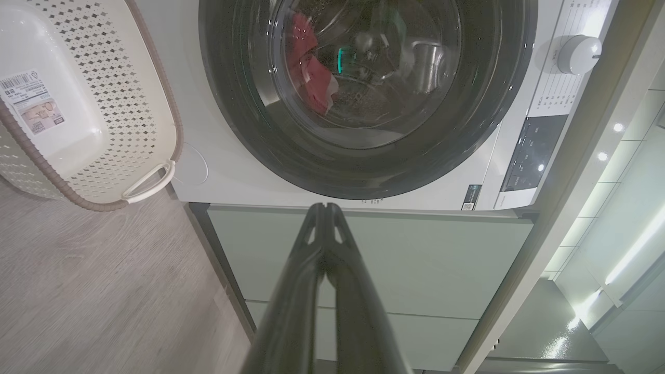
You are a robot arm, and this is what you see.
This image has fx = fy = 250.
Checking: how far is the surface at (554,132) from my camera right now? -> 0.472 m.
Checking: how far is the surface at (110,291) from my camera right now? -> 0.511 m.
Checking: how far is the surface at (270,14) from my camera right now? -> 0.400 m.
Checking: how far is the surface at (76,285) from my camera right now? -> 0.442 m.
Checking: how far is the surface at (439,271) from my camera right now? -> 0.719 m.
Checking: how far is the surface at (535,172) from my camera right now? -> 0.521 m.
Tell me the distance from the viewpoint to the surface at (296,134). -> 0.496 m.
